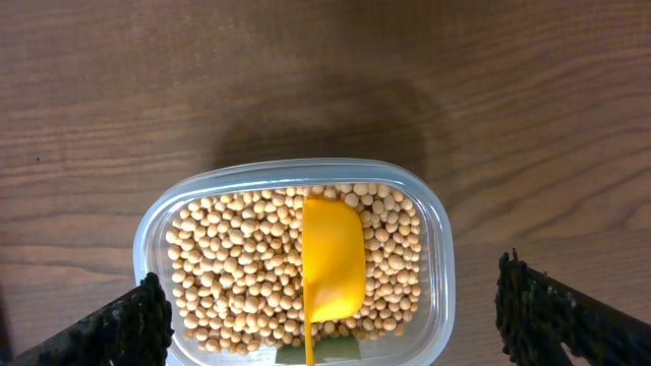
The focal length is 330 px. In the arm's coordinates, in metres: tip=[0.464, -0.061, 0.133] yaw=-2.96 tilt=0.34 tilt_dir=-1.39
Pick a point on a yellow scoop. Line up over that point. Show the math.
Yellow scoop: pixel (333, 238)
Spot straight below the gripper: (322, 239)
Gap right in the picture: about 0.005 m
Gap up in the picture: about 0.000 m
Picture right, in the arm's axes = (cos(yaw), sin(yaw)) = (cos(-2.96), sin(-2.96)) = (-0.984, -0.181)
Picture up, in the arm's axes = (-sin(yaw), cos(yaw)) = (0.181, -0.984)
Move = gap right * picture right + gap up * picture up = 0.005 * (-0.984, -0.181) + 0.000 * (0.181, -0.984) = (-0.005, -0.001) m
Goal = tip + move = (0.464, -0.061) + (-0.005, -0.001) = (0.459, -0.062) m
Distance to move = sqrt((-0.005)^2 + (-0.001)^2) = 0.005 m
Lined up to begin with (within 0.02 m)? 0.005 < 0.02, so yes
